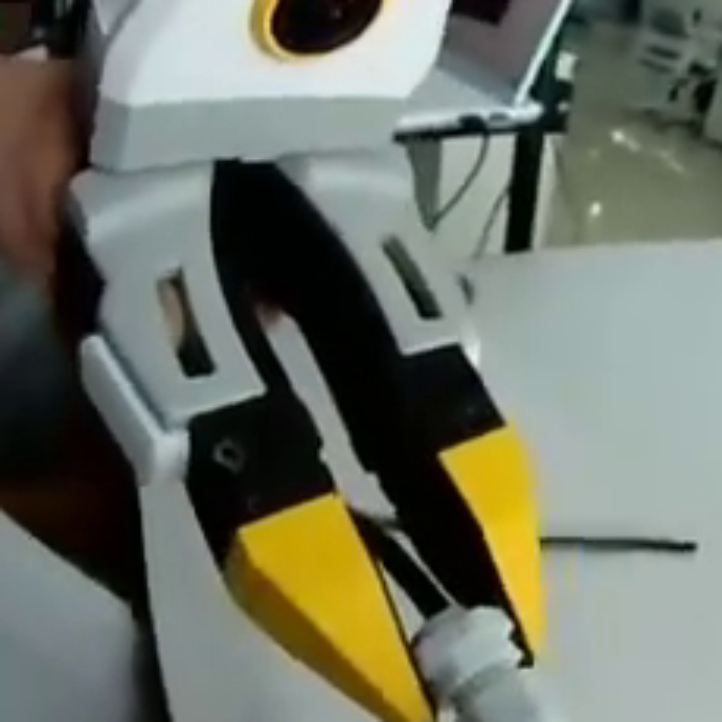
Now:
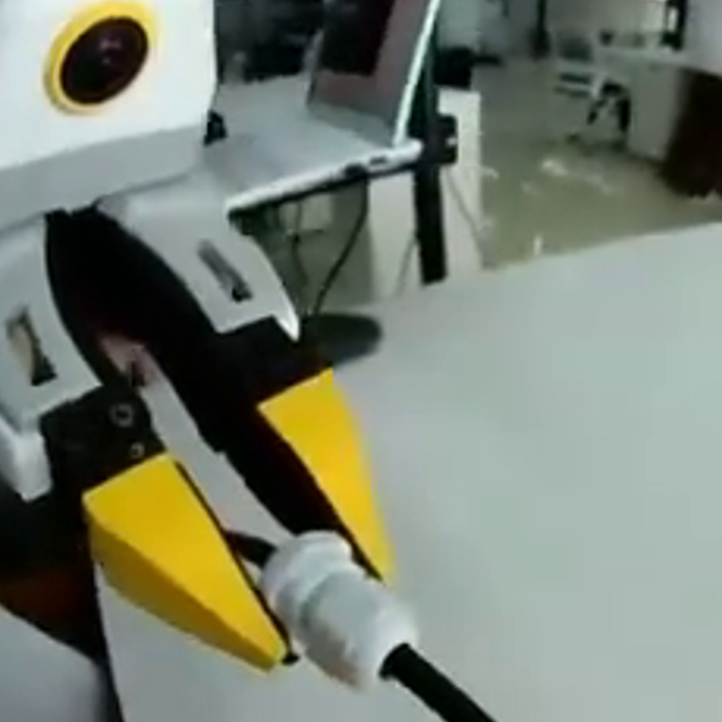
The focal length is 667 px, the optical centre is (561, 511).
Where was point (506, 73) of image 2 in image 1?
[591, 35]
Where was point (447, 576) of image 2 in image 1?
hidden
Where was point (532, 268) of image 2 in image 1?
[623, 252]
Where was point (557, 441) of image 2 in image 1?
[642, 447]
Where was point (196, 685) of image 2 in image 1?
[248, 656]
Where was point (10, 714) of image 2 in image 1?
[43, 666]
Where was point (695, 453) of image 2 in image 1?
out of view
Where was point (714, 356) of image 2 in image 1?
out of view
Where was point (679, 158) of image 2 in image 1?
out of view
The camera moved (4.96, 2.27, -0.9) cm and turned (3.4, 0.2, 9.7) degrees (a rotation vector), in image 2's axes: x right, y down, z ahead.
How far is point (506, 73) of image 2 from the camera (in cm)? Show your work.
Match in image 1: (591, 35)
Lens distortion: too large to triangulate
Estimated depth ≈ 453.9 cm
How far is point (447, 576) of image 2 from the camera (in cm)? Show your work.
Match in image 1: hidden, so can't triangulate
Estimated depth ≈ 35.9 cm
